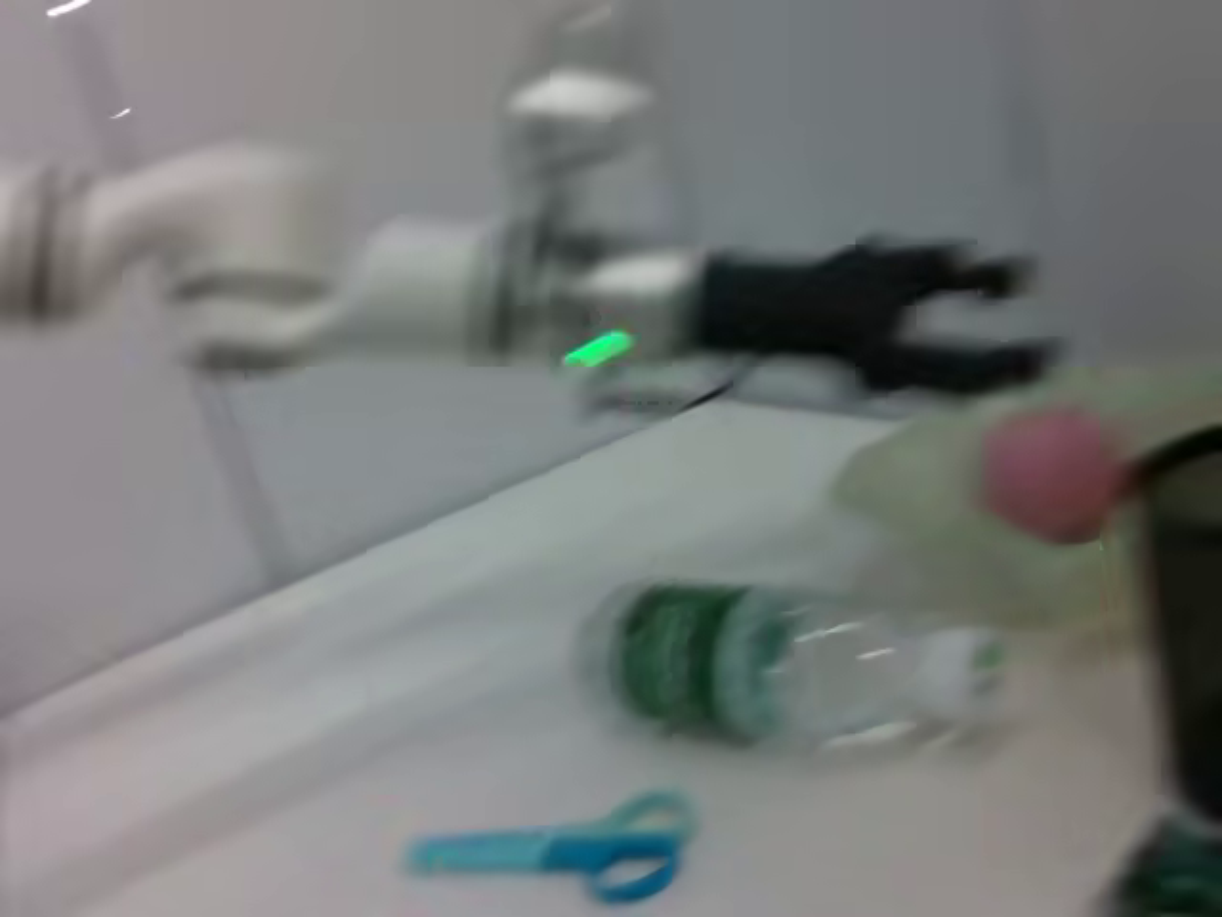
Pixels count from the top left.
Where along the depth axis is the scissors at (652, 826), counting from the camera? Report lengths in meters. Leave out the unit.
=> 0.442
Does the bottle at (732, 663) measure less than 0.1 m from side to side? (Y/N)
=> Y
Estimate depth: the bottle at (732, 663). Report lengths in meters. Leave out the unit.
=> 0.455
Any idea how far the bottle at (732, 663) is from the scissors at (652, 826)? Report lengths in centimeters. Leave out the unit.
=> 6.9
